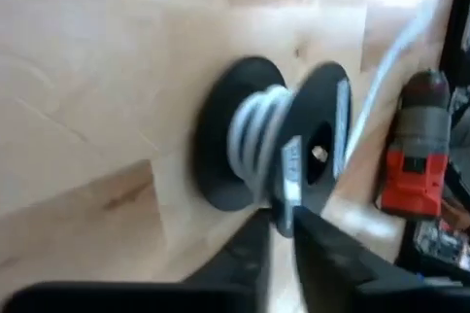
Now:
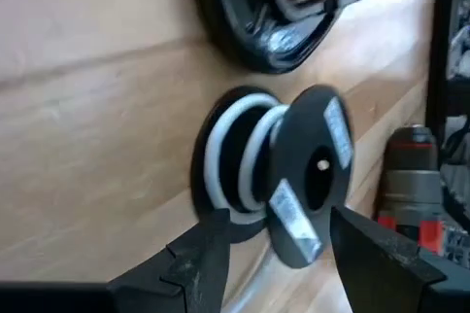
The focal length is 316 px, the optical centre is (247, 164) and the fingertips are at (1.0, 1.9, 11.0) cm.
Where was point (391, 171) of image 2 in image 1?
[404, 110]
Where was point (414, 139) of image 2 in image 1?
[430, 81]
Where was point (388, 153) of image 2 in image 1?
[403, 96]
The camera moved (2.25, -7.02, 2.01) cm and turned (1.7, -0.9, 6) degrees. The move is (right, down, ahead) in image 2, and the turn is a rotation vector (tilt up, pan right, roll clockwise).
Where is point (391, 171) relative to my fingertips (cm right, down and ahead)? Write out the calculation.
Same point in image 1: (404, 110)
Lens distortion: small
Corrected for the turn = (404, 110) rotated by (-1.7, 0.9, -6) degrees = (403, 103)
Parallax in y = 103 − 171 = -68 px
Pixels from centre = 103 − 164 = -61 px
Depth = (focal length × move down − pixels from centre × move ahead) / parallax = (316 × (-7.02) − (-61) × 2.01) / (-68) = (-2218.32 − (-122.61)) / (-68) = -2095.71 / (-68) = 30.8 cm
Right of the camera = (x − centre x) × depth / focal length = (391 − 247) × 30.8 / 316 = 14.0 cm
Down from the camera = (y − centre y) × depth / focal length = (171 − 164) × 30.8 / 316 = 0.7 cm
Offset = (right, down, depth) − fingertips = (14.0, 0.7, 30.8) − (1.0, 1.9, 11.0) = (13.0, -1.2, 19.8) cm
Would the fingertips close on that exact spot? no
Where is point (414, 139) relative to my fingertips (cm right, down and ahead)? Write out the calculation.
Same point in image 1: (430, 81)
Lens distortion: small
Corrected for the turn = (430, 81) rotated by (-1.7, 0.9, -6) degrees = (426, 71)
Parallax in y = 71 − 139 = -68 px
Pixels from centre = 71 − 164 = -93 px
Depth = (focal length × move down − pixels from centre × move ahead) / parallax = (316 × (-7.02) − (-93) × 2.01) / (-68) = (-2218.32 − (-186.93)) / (-68) = -2031.39 / (-68) = 29.9 cm
Right of the camera = (x − centre x) × depth / focal length = (414 − 247) × 29.9 / 316 = 15.8 cm
Down from the camera = (y − centre y) × depth / focal length = (139 − 164) × 29.9 / 316 = -2.4 cm
Offset = (right, down, depth) − fingertips = (15.8, -2.4, 29.9) − (1.0, 1.9, 11.0) = (14.8, -4.3, 18.9) cm
Would the fingertips close on that exact spot? no
